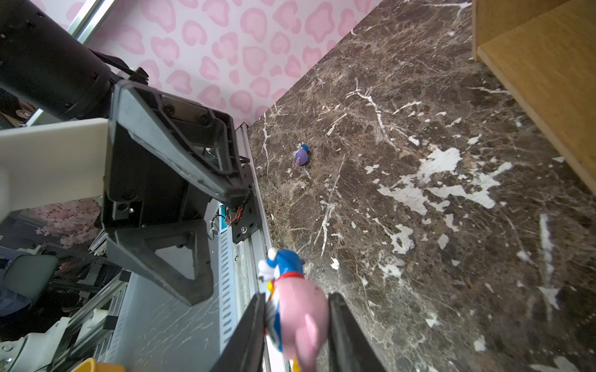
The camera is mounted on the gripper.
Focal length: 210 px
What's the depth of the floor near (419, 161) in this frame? Approx. 11.2 in.
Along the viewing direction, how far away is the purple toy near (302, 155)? Approx. 15.9 in.
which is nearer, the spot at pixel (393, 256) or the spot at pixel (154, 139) The spot at pixel (154, 139).
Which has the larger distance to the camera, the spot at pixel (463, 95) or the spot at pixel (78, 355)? The spot at pixel (78, 355).
